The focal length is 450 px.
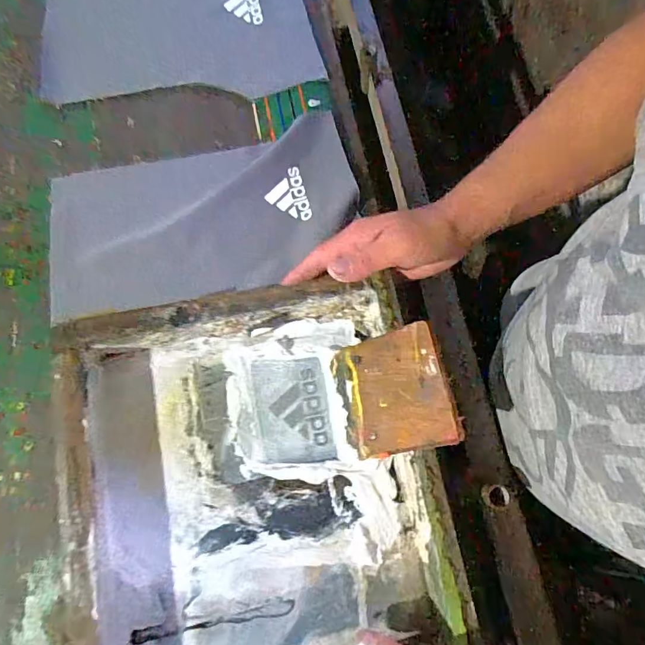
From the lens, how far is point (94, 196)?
558 mm

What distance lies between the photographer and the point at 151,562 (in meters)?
0.374

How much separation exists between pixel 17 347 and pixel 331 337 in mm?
356

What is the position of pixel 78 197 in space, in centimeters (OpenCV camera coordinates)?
(-30.2, -15.4, 56.2)

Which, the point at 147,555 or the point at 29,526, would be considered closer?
the point at 147,555

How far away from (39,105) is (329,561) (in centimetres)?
64.8

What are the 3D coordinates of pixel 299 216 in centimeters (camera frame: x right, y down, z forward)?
(-2.8, -12.8, 54.8)

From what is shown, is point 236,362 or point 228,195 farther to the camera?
point 228,195

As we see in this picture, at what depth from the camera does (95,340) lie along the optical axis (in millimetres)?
397

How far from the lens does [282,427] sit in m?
0.426

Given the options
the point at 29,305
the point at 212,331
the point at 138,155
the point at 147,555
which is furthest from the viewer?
the point at 138,155

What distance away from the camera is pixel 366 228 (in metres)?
0.405

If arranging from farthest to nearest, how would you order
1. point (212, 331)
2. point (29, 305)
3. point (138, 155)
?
point (138, 155) → point (29, 305) → point (212, 331)

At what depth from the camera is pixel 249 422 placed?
0.425 m

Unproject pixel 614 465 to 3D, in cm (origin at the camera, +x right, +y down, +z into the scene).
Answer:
(20.1, 9.8, 31.1)

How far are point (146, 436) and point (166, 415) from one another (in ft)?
0.080

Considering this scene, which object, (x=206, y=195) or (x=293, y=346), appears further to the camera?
(x=206, y=195)

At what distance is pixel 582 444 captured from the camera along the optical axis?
0.332 meters

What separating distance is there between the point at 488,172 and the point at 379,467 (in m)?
0.284

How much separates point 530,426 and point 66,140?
0.633m

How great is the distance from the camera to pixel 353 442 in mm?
415

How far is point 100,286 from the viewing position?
0.524 metres

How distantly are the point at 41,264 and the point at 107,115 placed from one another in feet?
0.689
